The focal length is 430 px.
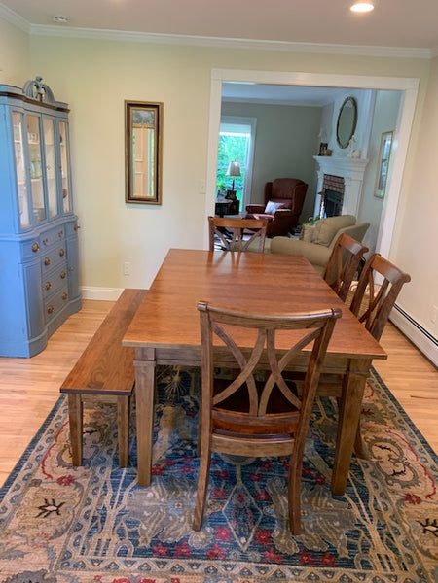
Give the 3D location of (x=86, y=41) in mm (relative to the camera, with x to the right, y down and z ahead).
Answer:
(-1136, -2143, 3717)

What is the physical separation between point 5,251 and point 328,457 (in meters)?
2.37

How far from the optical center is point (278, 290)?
7.50 ft

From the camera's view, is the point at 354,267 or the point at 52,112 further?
the point at 52,112

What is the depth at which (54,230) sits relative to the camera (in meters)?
3.47

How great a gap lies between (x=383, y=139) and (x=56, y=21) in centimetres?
372

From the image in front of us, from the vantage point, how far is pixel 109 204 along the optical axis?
4.11m

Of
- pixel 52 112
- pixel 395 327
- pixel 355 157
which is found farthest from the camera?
pixel 355 157

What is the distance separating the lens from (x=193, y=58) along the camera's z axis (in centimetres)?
377

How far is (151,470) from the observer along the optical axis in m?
2.01

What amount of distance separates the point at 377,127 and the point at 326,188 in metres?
2.05

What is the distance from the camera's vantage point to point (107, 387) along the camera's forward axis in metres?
1.93

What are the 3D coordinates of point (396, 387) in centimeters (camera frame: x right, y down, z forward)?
(122, 66, 298)

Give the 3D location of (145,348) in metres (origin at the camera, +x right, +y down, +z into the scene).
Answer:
(-0.28, 0.22, 1.67)

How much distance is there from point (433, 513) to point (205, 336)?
1387mm

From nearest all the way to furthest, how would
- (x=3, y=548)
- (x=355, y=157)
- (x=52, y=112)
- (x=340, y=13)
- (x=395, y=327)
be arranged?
(x=3, y=548) < (x=340, y=13) < (x=52, y=112) < (x=395, y=327) < (x=355, y=157)

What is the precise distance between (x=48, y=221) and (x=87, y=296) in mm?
1150

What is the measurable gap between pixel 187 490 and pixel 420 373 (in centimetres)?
206

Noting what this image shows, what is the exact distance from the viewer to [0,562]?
1.57 meters

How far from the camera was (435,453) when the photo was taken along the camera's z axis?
2322 millimetres

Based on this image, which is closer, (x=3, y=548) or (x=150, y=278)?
(x=3, y=548)

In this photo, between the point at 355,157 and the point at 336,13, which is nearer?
the point at 336,13

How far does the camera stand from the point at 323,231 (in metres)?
4.03
